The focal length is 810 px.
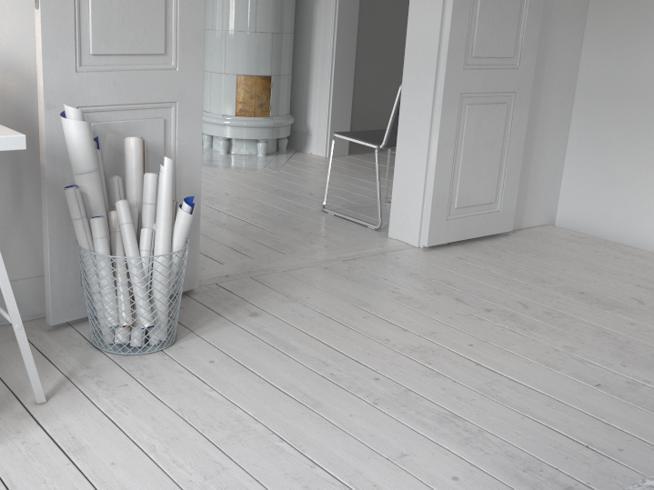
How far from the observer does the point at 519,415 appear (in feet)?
7.92

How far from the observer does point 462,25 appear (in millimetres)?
3795

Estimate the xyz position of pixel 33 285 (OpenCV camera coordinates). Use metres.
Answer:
(-1.05, 0.15, 2.83)

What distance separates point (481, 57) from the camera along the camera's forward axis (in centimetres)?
395

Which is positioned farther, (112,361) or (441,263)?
(441,263)

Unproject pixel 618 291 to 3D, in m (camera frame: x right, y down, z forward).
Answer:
(1.28, 0.20, 3.63)

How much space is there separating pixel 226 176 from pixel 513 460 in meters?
3.70

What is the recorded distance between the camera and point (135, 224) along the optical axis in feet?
8.85

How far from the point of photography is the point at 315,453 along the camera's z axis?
2116mm

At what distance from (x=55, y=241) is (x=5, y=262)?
22cm

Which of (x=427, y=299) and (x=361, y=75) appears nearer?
(x=427, y=299)

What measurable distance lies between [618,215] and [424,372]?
7.53 ft

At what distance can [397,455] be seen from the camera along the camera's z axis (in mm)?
2141

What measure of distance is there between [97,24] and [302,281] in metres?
1.40

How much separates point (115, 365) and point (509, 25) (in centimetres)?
260

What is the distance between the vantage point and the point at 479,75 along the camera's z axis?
396 centimetres

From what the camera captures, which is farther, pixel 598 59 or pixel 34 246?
pixel 598 59

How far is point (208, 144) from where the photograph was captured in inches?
258

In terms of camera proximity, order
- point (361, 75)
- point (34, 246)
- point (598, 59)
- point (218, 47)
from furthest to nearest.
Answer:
point (361, 75), point (218, 47), point (598, 59), point (34, 246)

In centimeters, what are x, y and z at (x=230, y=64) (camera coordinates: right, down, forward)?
(-73, -137, 609)

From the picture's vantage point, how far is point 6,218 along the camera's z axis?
8.87ft

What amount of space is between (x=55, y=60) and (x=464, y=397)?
1.66m

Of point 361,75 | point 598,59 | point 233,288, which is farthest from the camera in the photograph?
point 361,75
